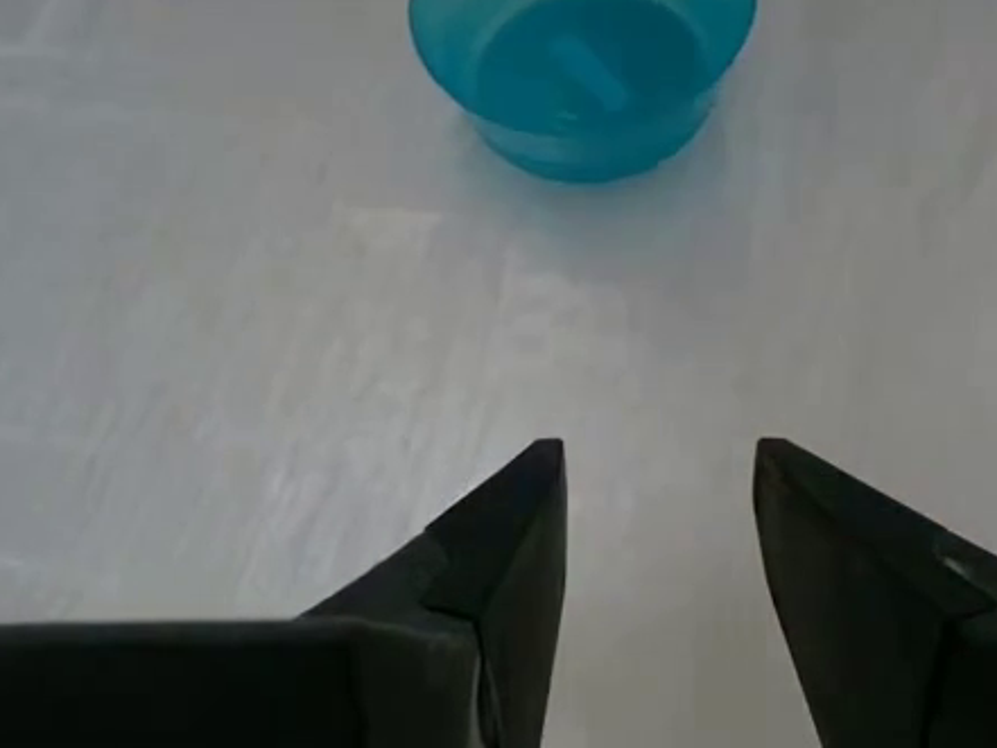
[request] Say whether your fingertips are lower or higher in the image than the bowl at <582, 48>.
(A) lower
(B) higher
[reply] (A)
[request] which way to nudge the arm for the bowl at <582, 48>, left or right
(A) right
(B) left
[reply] (B)
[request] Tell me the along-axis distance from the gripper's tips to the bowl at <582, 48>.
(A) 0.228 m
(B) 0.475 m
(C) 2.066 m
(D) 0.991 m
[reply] (A)
